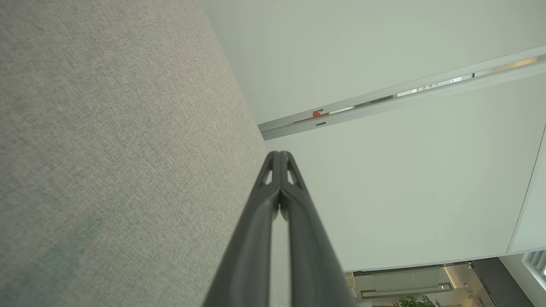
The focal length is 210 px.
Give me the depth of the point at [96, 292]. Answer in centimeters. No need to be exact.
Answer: 12 centimeters
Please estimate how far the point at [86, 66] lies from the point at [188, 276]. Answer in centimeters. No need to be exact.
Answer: 19 centimeters
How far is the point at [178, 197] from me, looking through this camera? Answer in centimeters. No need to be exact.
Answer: 19 centimeters
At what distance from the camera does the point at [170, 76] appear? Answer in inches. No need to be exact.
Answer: 9 inches
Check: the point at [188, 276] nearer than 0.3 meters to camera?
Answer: Yes
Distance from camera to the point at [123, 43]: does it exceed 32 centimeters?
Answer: No
